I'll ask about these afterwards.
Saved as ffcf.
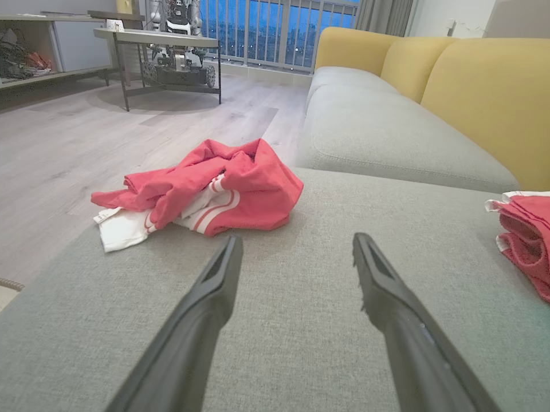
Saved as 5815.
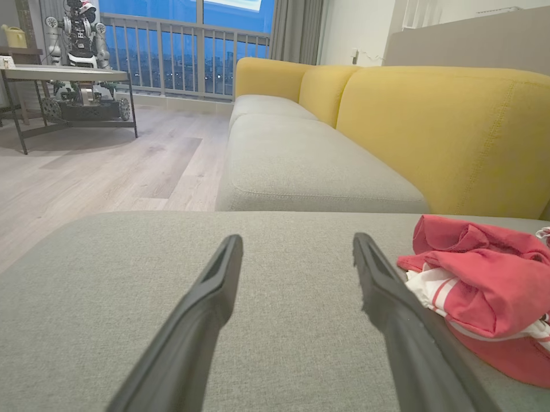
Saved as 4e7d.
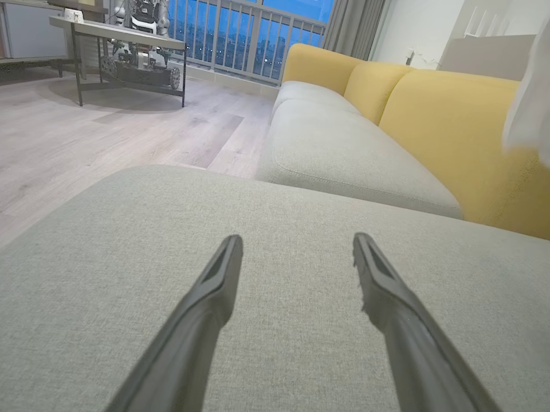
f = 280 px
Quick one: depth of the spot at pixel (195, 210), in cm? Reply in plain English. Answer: Somewhere near 37.2 cm.
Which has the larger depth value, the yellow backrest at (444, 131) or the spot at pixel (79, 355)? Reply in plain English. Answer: That's the yellow backrest at (444, 131).
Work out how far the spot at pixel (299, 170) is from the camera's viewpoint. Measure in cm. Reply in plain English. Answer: The spot at pixel (299, 170) sits about 69.7 cm away.
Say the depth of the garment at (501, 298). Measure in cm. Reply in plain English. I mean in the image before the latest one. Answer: 20.2 cm or so.
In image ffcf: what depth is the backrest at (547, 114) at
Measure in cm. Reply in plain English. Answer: Estimated at 59.7 cm.
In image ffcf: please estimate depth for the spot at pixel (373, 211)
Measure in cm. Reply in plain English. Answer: 36.2 cm, roughly.
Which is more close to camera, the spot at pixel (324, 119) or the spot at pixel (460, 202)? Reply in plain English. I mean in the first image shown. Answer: the spot at pixel (460, 202)
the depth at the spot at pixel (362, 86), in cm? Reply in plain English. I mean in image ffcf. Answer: Close to 144.0 cm.
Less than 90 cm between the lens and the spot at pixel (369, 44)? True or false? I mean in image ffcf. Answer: false
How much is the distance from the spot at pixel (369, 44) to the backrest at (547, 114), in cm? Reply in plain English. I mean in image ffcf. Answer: Roughly 189.7 cm in a straight line.
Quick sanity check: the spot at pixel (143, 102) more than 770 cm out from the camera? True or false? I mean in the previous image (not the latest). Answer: false
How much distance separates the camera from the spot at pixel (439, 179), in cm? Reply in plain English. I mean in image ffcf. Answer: The camera is 65.1 cm from the spot at pixel (439, 179).
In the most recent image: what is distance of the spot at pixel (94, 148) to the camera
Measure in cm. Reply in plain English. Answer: The camera is 126.0 cm from the spot at pixel (94, 148).
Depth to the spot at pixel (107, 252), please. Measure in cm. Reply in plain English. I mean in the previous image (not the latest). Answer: Estimated at 36.2 cm.
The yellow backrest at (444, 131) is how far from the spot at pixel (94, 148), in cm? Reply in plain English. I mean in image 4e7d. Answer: Close to 140.6 cm.
